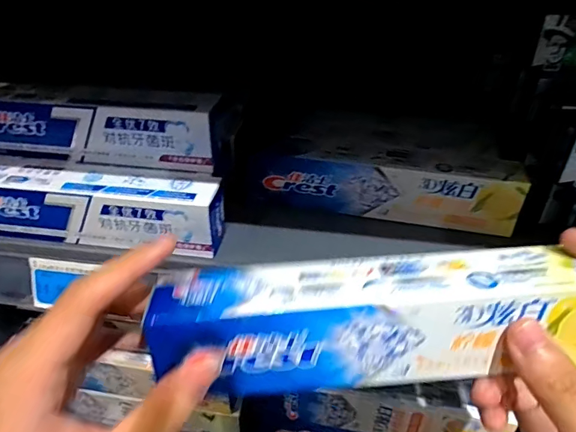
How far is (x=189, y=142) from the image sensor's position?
12.33 inches

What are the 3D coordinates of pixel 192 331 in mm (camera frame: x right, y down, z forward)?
(-43, 52, 191)

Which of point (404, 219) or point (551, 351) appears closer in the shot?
point (551, 351)

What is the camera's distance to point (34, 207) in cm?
31.1

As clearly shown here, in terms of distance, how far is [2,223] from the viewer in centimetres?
32.6

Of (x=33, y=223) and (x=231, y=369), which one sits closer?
(x=231, y=369)

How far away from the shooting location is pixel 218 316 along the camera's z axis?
0.191 meters

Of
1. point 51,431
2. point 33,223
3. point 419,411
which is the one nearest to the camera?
point 51,431

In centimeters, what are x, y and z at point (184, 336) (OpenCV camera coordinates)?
(-4.7, 5.5, 19.3)

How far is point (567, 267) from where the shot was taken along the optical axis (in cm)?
21.3

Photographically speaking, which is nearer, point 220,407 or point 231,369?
point 231,369

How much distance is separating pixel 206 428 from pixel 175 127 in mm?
292

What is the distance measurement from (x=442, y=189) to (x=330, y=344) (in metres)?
0.187

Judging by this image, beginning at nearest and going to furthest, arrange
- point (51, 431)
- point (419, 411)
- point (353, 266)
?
1. point (51, 431)
2. point (353, 266)
3. point (419, 411)

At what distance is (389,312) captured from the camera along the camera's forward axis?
0.196 metres

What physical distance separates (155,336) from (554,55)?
410 millimetres

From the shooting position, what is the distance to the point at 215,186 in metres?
0.309

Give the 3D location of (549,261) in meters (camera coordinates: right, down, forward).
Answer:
(0.126, 0.022, 0.217)

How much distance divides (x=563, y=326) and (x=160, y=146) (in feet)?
0.880

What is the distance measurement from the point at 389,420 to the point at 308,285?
0.237 meters

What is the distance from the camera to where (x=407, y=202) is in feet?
1.148

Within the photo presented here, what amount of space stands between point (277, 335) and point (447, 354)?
0.264ft

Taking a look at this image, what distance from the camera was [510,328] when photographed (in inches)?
7.96
